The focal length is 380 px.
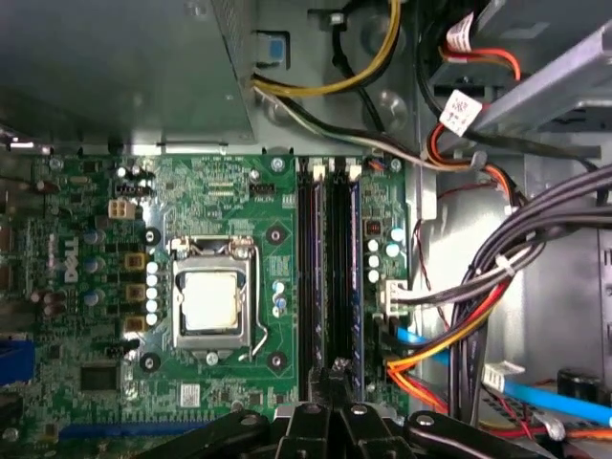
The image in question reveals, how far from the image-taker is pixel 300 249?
228mm

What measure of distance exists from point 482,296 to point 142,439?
200 millimetres

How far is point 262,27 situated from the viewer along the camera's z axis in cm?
24.7

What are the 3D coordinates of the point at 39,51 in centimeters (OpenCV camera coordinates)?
(-8.8, -6.1, 12.5)

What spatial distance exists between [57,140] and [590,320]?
14.50 inches

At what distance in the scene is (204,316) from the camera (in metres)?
0.22

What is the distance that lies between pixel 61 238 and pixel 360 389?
19.8 cm

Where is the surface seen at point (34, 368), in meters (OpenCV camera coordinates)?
(-0.159, 0.079, 0.221)

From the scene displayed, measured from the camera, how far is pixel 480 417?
18.7 centimetres

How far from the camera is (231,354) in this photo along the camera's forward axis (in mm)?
226

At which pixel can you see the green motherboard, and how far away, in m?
(239,206), 0.231 m

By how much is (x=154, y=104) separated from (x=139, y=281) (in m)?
0.10

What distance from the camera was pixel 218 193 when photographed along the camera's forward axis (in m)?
0.23

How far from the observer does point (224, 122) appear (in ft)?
0.66

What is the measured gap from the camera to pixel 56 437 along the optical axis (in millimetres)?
219

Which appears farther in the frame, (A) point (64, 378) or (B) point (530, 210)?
(A) point (64, 378)

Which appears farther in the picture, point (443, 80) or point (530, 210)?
point (443, 80)

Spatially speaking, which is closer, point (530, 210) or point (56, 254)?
point (530, 210)
